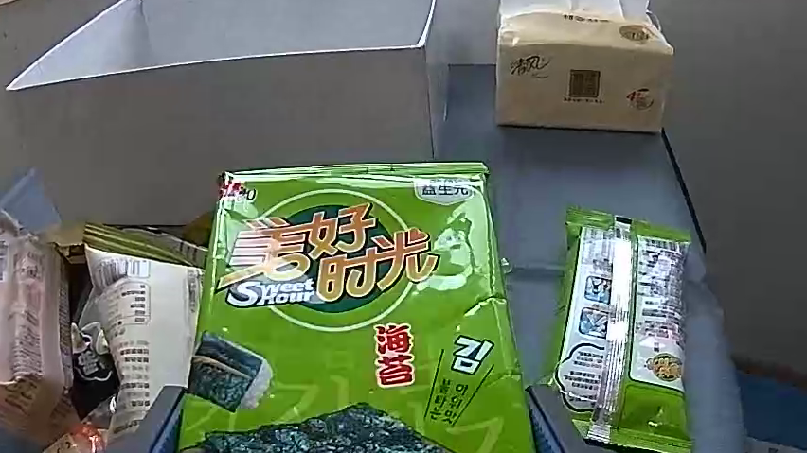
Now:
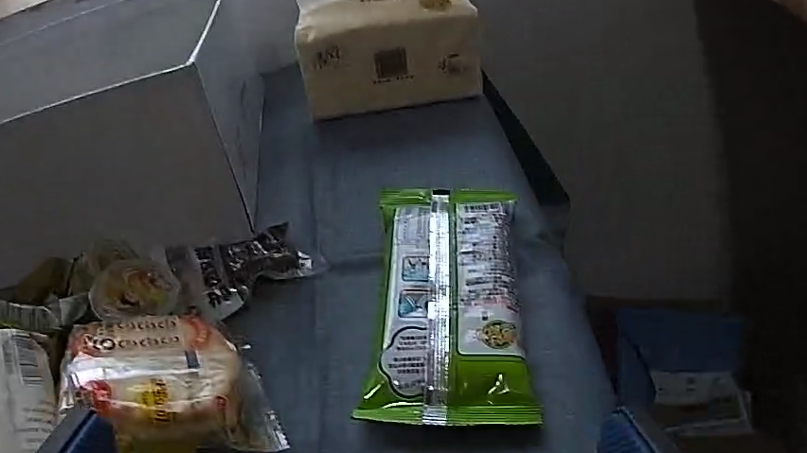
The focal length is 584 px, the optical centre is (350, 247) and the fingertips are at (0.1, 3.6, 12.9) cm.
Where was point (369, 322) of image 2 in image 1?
[544, 332]
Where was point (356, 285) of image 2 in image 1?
[532, 293]
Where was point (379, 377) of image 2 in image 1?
[553, 387]
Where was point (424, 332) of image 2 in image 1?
[601, 352]
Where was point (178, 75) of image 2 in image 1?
[391, 54]
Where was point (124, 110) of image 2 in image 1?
[320, 76]
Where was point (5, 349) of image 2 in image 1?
[190, 286]
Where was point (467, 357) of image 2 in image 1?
[636, 384]
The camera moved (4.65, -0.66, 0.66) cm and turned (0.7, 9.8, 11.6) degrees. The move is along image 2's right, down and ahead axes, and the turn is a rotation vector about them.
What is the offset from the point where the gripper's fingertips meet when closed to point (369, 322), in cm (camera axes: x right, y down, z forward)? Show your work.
In image 1: (544, 332)
Lens distortion: too large to triangulate
Depth by eye ~ 29.2 cm
Right of the camera = (x - centre x) * depth / focal length = (369 - 350) * 29.2 / 584 = 0.9 cm
Down from the camera = (y - centre y) * depth / focal length = (322 - 247) * 29.2 / 584 = 3.8 cm
Offset = (right, down, depth) - fingertips = (0.9, 3.8, 29.2) - (0.1, 3.6, 12.9) = (0.8, 0.2, 16.3) cm
Would the fingertips close on that exact spot? no
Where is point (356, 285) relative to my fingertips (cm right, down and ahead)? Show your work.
In image 1: (532, 293)
Lens distortion: too large to triangulate
Depth by eye ~ 31.2 cm
Right of the camera = (x - centre x) * depth / focal length = (356 - 350) * 31.2 / 584 = 0.3 cm
Down from the camera = (y - centre y) * depth / focal length = (285 - 247) * 31.2 / 584 = 2.0 cm
Offset = (right, down, depth) - fingertips = (0.3, 2.0, 31.2) - (0.1, 3.6, 12.9) = (0.2, -1.6, 18.3) cm
Would the fingertips close on that exact spot? no
